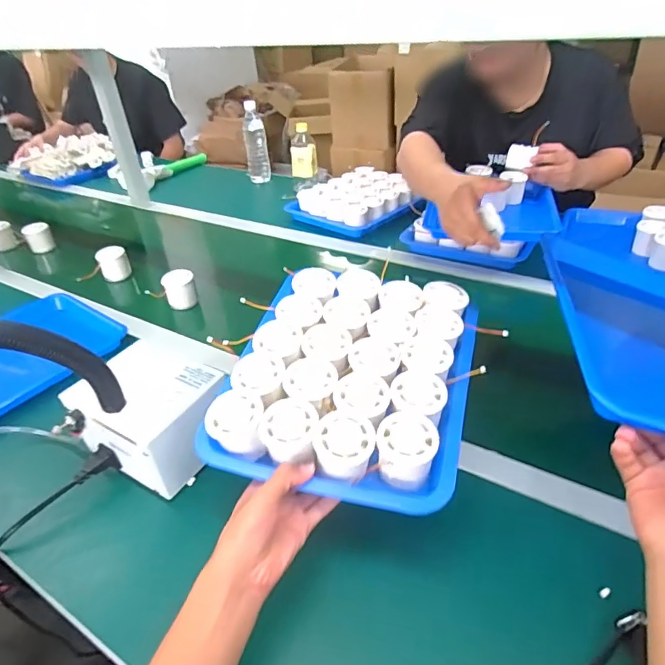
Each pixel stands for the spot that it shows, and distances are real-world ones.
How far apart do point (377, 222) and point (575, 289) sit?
0.49 metres

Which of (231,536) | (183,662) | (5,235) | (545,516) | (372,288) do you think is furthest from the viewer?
(5,235)

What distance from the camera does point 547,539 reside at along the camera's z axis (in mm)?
499

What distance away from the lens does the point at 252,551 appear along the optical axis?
1.386 ft

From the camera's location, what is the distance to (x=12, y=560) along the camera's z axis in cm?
54.6

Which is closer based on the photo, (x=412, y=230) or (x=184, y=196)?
(x=412, y=230)

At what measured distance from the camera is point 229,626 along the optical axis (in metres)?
0.39

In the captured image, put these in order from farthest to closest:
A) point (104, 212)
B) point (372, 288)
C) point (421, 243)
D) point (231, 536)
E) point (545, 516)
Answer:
point (104, 212)
point (421, 243)
point (372, 288)
point (545, 516)
point (231, 536)

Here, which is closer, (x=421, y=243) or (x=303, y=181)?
(x=421, y=243)

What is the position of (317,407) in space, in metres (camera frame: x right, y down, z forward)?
(-0.015, 0.077, 0.506)

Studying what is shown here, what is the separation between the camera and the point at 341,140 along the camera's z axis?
2.72m

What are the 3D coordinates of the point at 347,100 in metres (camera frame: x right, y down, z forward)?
(0.078, -1.216, 2.577)

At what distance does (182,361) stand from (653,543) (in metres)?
0.52

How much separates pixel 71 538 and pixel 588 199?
4.668 ft

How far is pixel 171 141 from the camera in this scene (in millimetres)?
1947

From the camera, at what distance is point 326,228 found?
1166 mm

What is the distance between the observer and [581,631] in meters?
0.45

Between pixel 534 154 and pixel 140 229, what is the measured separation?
1.08 m

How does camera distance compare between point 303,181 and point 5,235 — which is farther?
point 303,181

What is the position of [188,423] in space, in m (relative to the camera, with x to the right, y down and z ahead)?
(-0.165, 0.104, 0.563)

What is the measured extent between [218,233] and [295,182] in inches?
17.01

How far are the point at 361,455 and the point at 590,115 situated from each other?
1061 mm

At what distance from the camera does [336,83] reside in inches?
99.58
